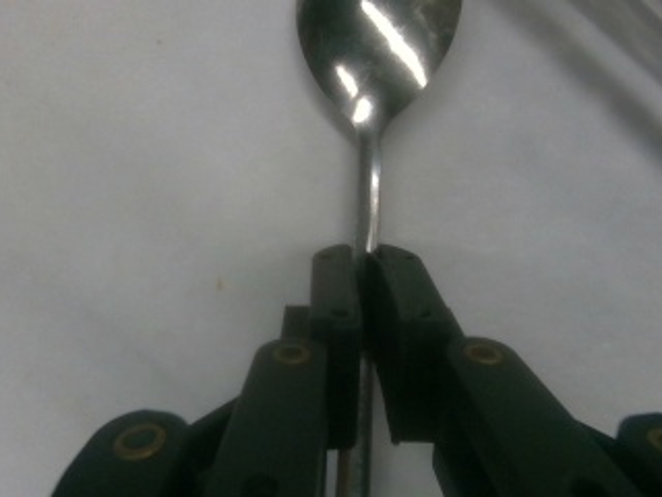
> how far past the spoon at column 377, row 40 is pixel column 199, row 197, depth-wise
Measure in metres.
About 0.026 m further away.
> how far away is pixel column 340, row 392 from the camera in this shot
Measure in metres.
Maybe 0.072 m.
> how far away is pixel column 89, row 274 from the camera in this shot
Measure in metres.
Approximately 0.112 m.
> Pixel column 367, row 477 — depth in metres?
It's about 0.096 m away.
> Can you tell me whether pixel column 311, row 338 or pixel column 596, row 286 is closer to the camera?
pixel column 311, row 338
